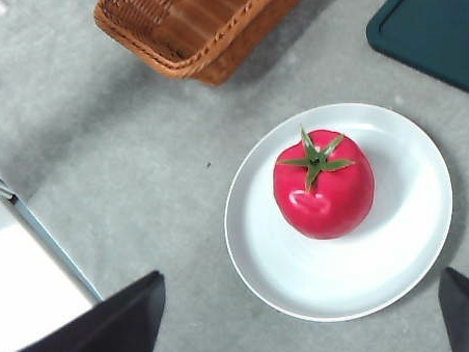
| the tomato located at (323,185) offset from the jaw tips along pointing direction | 20.3 cm |
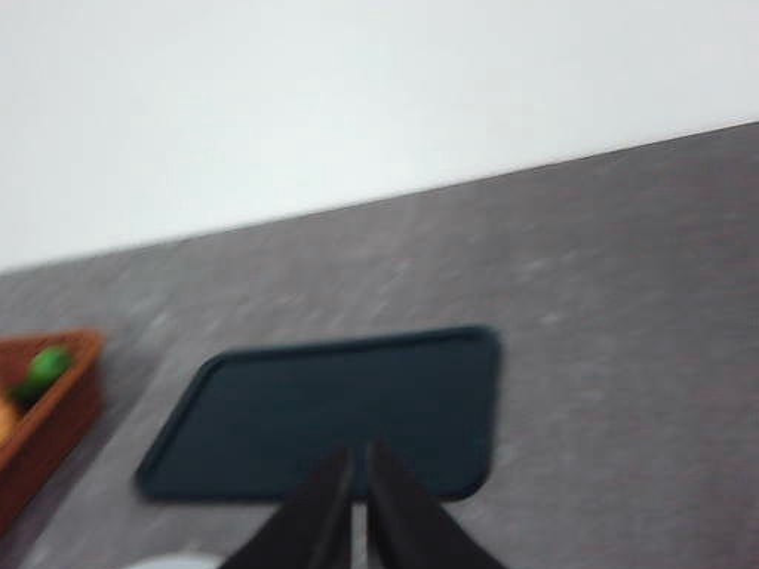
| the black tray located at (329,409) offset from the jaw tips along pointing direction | 33.3 cm |
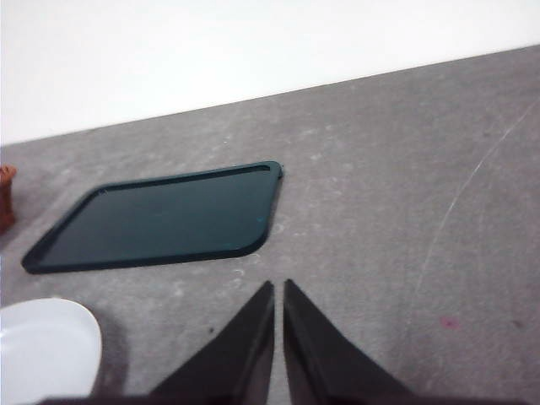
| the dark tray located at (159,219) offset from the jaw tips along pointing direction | 27.6 cm |
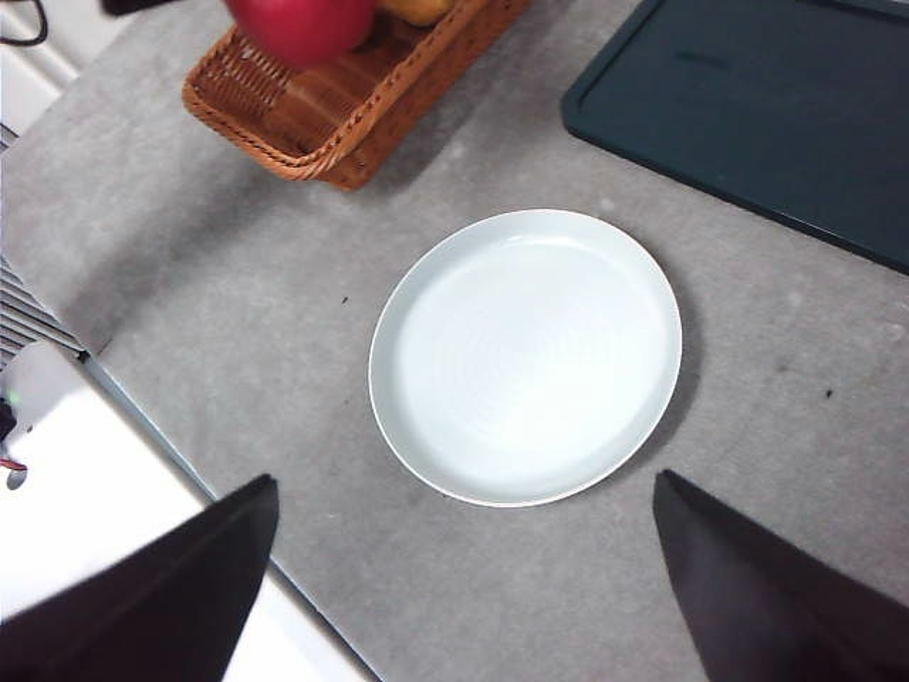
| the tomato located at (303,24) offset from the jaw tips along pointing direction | 25.2 cm |
